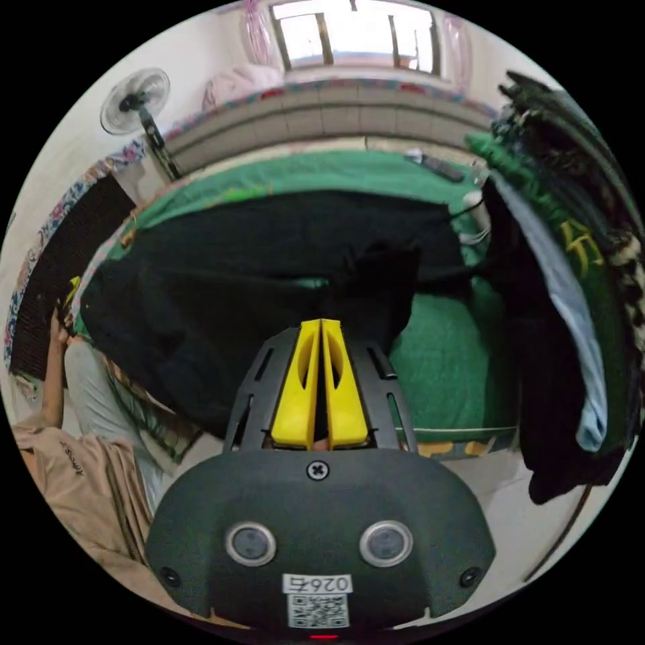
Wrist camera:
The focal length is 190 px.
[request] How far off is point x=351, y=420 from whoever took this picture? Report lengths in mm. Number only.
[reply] 66
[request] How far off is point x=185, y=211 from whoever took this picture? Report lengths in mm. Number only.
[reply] 486
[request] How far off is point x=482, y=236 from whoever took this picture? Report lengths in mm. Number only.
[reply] 285
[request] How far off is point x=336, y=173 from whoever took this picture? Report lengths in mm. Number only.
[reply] 439
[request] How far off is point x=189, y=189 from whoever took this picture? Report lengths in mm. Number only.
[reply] 566
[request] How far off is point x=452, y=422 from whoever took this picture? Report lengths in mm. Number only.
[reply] 191
